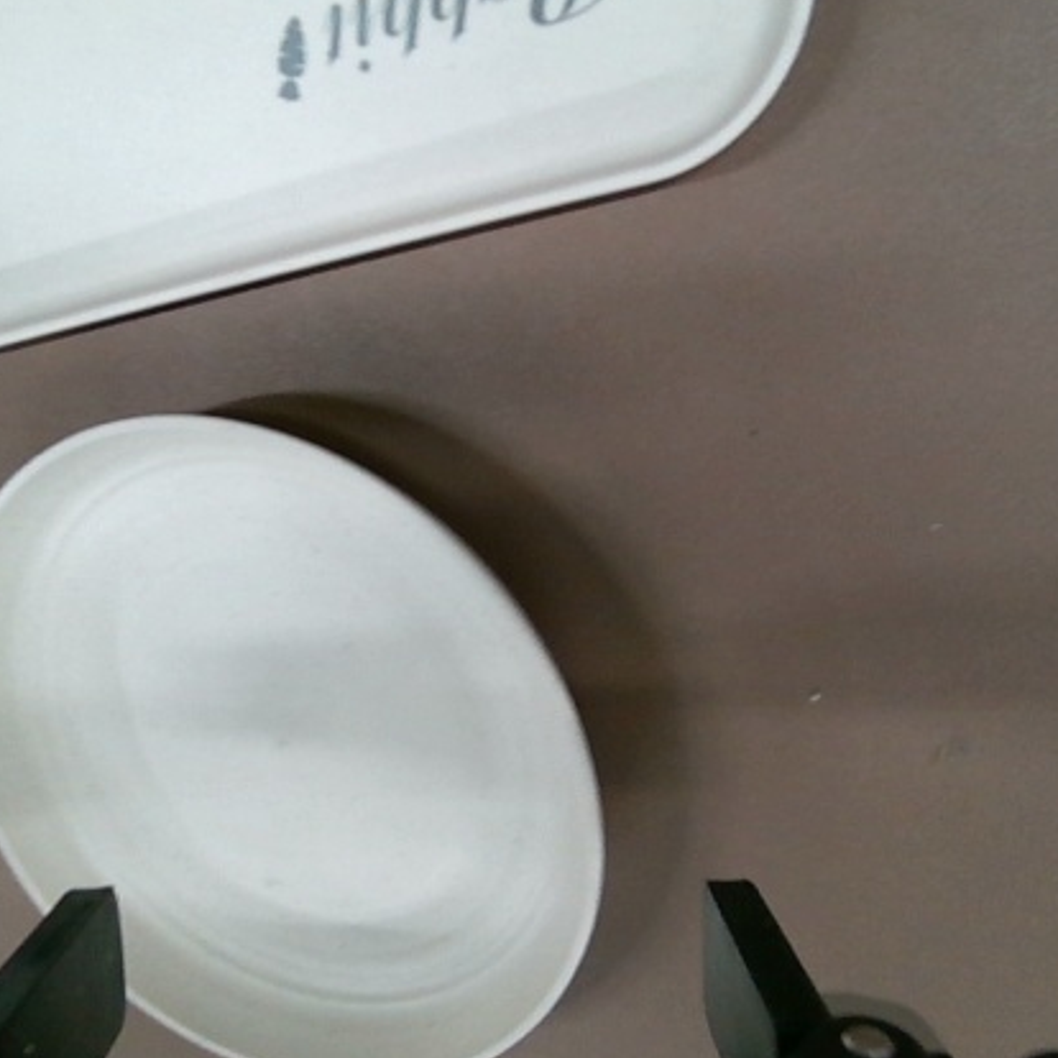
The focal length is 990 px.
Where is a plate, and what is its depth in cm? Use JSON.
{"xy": [254, 704], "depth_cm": 28.1}
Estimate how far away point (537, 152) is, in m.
0.20
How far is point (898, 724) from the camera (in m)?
0.22
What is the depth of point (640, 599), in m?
0.23
